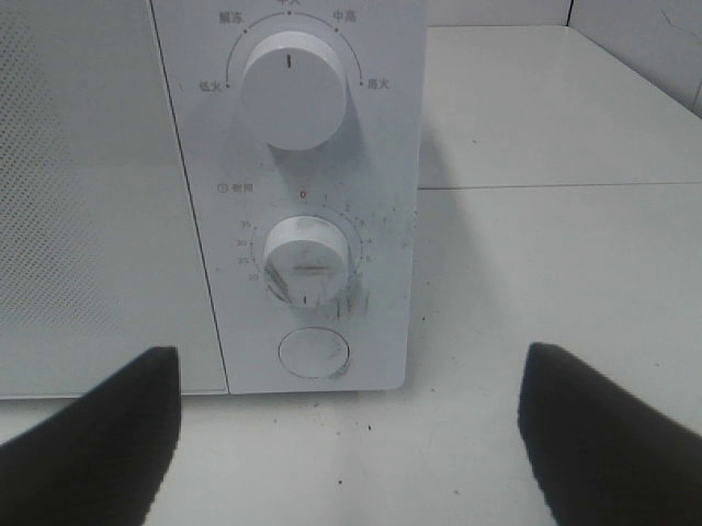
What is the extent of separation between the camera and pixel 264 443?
0.29 meters

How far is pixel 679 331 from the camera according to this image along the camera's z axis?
14.20 inches

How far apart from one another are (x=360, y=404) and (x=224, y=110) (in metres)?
0.18

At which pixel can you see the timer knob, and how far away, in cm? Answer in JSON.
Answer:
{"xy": [308, 256], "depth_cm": 22.7}

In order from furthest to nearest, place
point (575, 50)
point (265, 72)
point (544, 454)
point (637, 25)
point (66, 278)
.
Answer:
point (575, 50) > point (637, 25) > point (66, 278) > point (265, 72) > point (544, 454)

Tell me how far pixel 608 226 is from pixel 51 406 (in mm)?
431

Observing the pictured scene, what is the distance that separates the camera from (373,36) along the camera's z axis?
195 mm

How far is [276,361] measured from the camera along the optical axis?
0.28m

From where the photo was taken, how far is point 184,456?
283 mm

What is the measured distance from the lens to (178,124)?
0.693ft

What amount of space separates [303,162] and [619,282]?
0.29 meters

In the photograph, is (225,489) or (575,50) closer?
(225,489)

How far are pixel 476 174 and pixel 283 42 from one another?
1.290 feet

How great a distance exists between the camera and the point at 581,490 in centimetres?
9.6

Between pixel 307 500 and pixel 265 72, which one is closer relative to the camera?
pixel 265 72

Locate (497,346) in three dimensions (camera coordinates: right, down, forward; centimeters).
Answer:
(9.3, 6.7, 34.8)

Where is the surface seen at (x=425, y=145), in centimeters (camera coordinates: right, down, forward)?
(8.3, -10.7, 61.0)

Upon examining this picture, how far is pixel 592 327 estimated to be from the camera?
364mm

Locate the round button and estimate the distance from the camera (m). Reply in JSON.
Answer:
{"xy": [315, 353], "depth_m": 0.278}
